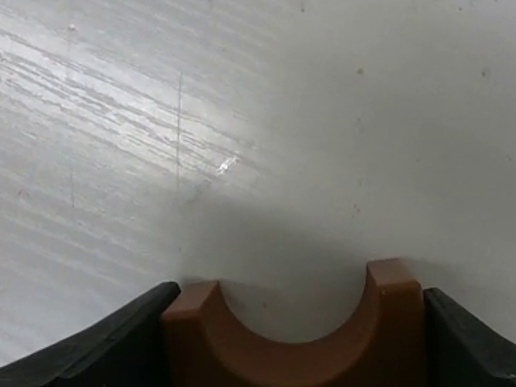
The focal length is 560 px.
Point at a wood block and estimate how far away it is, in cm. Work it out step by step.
Position in the image: (296, 374)
Endpoints: (168, 362), (423, 330)
Span in the image = √((423 − 168)² + (362 − 330)²) = 257 px
Physical span ≈ 5.8 cm
Depth = focal length × physical span ÷ span in the image = 560 × 5.8 ÷ 257 = 12.6 cm
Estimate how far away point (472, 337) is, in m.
0.104
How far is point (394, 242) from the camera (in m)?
0.153
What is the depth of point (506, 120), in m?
0.149
